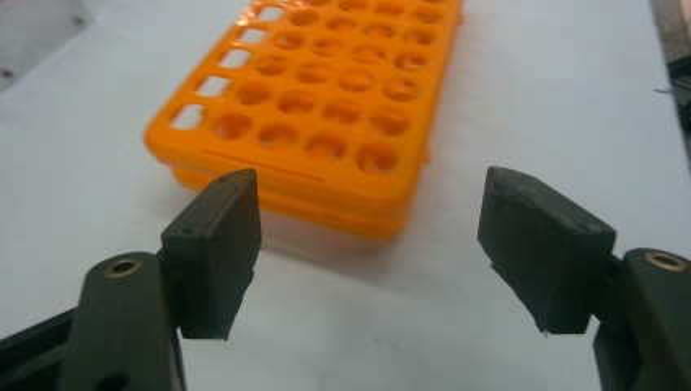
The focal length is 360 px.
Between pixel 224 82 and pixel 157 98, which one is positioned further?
pixel 157 98

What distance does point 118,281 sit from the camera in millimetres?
64

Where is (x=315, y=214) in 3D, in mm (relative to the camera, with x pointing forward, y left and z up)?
(159, 13, -9)

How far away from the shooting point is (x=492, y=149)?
0.214m

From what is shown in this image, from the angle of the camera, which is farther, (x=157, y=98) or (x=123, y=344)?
(x=157, y=98)

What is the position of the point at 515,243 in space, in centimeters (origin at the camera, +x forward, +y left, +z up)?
(8.7, -4.2, -1.2)

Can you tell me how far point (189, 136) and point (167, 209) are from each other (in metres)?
0.056

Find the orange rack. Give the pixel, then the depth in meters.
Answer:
[326,106], 0.165 meters

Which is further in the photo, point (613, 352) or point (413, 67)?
point (413, 67)

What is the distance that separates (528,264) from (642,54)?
27.9 cm

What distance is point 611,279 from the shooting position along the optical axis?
0.069 metres

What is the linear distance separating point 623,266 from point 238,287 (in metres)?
0.080

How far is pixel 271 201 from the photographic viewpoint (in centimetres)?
15.8

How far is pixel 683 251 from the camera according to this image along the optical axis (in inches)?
6.87

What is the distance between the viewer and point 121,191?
199 millimetres

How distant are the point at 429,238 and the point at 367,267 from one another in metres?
0.036

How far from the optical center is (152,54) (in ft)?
0.889

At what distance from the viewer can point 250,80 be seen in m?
0.175
